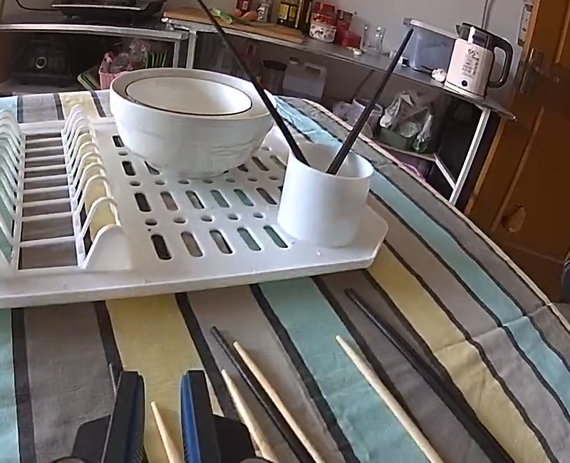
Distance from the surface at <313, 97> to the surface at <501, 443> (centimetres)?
roughly 155.9 centimetres

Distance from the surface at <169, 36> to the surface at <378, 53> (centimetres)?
roughly 82.6 centimetres

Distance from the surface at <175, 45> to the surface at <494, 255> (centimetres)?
roughly 114.6 centimetres

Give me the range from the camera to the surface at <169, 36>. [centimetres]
roughly 121.5 centimetres

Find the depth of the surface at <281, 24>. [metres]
roughly 1.584 metres

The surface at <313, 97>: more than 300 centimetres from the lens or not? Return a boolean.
false

